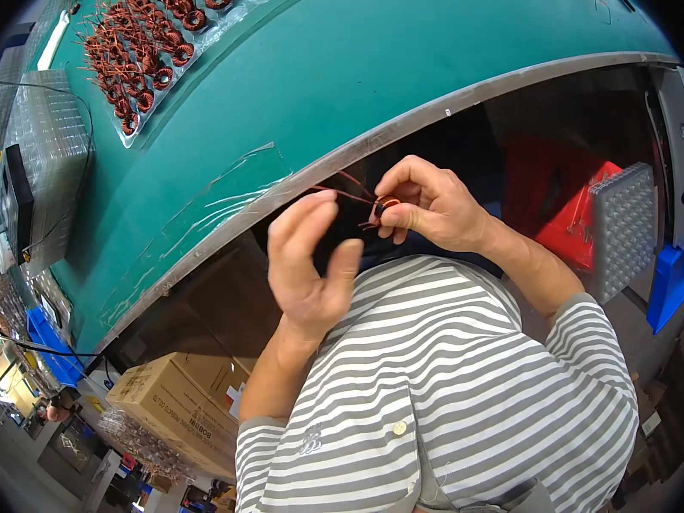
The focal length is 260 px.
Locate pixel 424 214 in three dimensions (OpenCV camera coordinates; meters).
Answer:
(0.077, -0.039, 0.237)

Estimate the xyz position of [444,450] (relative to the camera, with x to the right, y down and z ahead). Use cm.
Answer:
(7.3, 13.3, 13.5)

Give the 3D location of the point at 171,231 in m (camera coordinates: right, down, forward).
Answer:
(-0.204, -0.033, 0.266)

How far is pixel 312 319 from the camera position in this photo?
8.90 inches

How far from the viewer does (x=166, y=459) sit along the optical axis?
1.512ft

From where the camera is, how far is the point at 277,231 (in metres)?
0.197

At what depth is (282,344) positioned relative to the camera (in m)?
0.281

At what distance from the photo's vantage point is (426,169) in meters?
0.214

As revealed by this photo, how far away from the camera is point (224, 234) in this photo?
0.263 m

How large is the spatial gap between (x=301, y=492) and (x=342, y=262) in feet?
0.679

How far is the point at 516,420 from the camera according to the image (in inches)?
5.32

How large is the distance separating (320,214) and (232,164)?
0.125m

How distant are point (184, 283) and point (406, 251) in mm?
958

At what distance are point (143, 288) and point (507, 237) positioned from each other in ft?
1.558

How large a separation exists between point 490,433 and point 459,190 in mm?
199

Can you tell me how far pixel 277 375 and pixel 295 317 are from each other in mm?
117

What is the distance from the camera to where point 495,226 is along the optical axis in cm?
24.5

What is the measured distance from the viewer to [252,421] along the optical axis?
0.276m
